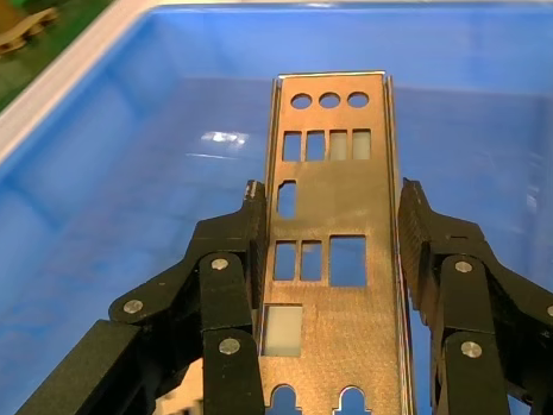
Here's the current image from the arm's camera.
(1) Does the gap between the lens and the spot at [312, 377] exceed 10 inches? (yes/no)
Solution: no
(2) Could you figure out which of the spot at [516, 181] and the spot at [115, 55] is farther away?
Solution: the spot at [115, 55]
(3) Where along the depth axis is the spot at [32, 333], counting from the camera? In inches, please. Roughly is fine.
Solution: approx. 14 inches
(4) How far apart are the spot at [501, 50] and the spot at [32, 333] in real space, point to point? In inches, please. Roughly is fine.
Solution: approx. 15 inches
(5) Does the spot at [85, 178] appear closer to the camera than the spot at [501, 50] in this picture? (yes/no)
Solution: no
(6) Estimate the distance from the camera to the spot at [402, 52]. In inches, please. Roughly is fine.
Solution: approx. 15 inches
